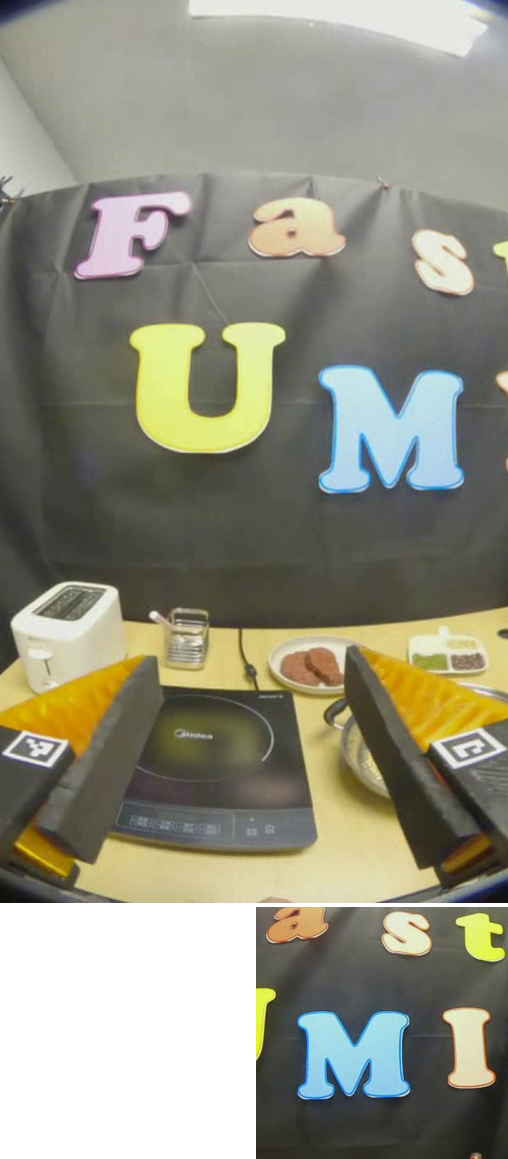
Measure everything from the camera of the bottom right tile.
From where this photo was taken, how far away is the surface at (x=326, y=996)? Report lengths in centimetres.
approximately 86.9 centimetres
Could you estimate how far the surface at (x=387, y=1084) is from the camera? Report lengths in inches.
approximately 33.1 inches
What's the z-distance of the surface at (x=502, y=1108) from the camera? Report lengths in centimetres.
approximately 86.2 centimetres
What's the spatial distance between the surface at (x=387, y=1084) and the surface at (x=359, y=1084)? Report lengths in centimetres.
approximately 8.9 centimetres
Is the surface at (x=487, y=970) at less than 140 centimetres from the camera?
yep
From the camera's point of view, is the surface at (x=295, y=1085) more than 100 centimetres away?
nope
